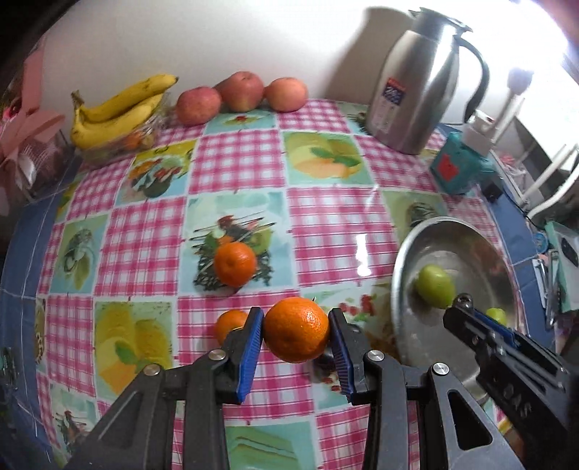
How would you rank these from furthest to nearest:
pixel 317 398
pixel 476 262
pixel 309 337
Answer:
pixel 476 262
pixel 317 398
pixel 309 337

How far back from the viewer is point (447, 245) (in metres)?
0.243

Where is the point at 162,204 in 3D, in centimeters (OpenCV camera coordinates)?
(-16.3, -6.3, 23.8)

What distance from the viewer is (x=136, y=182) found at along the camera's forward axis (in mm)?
248

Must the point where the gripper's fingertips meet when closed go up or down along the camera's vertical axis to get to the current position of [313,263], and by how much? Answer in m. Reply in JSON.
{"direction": "up", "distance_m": 0.026}

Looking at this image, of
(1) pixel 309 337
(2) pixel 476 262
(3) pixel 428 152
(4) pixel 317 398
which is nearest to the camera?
(1) pixel 309 337

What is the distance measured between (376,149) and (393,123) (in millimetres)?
56

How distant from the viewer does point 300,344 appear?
0.321ft

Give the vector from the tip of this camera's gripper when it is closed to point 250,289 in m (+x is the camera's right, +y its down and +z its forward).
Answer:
(-0.040, -0.002, 0.077)

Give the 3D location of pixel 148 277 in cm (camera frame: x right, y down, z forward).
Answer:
(-15.5, 2.4, 20.1)

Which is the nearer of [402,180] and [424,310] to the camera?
[424,310]

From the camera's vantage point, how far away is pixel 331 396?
0.172 metres

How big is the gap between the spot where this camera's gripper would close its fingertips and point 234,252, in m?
0.083

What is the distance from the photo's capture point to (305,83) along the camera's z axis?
338mm

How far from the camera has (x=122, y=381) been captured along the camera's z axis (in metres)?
0.150

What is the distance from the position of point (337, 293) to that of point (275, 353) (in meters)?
0.121

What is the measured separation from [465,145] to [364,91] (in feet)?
0.805

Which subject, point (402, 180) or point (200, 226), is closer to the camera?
point (200, 226)

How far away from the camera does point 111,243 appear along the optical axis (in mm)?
211

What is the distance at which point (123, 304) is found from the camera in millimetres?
185

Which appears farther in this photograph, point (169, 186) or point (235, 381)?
point (169, 186)

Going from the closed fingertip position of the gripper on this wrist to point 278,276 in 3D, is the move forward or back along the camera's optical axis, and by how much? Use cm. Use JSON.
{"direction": "forward", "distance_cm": 8.5}

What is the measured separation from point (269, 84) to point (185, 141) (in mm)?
173

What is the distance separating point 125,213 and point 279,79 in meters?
0.323

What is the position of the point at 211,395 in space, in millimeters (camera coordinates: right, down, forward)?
(-25, 43, 54)

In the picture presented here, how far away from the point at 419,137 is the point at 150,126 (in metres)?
0.431

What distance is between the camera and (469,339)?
0.330ft
